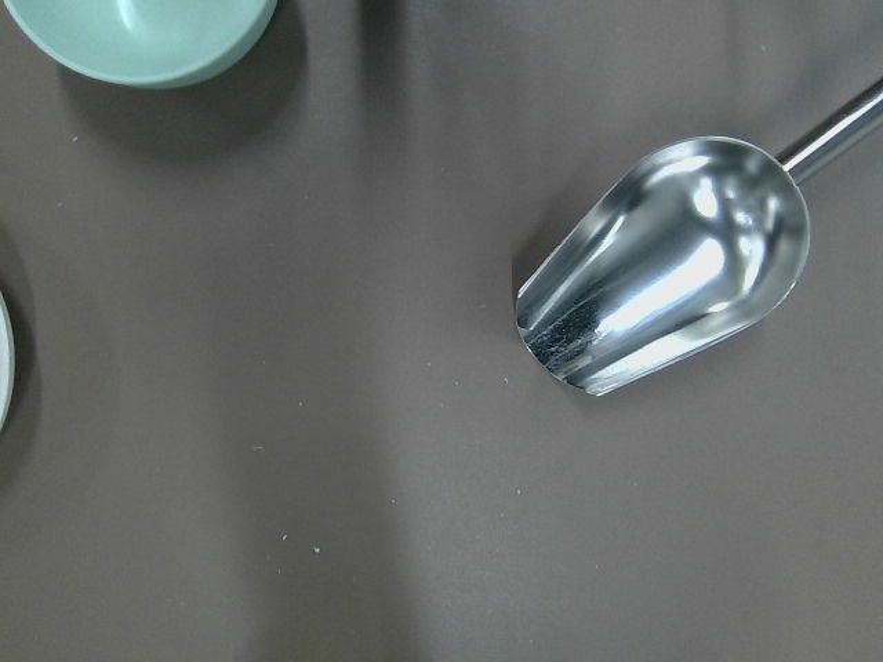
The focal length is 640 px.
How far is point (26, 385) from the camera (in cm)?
35.5
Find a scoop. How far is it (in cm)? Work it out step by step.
Position in the image: (691, 248)
Edges: (671, 147), (758, 321)
Size in the image = √((758 - 671)² + (321 - 147)²) = 195 px
Actual size ≈ 9.6 cm
Distance = focal length · actual size / size in the image = 640 · 9.6 / 195 = 31.5 cm
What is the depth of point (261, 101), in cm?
34.5
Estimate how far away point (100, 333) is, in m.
0.353
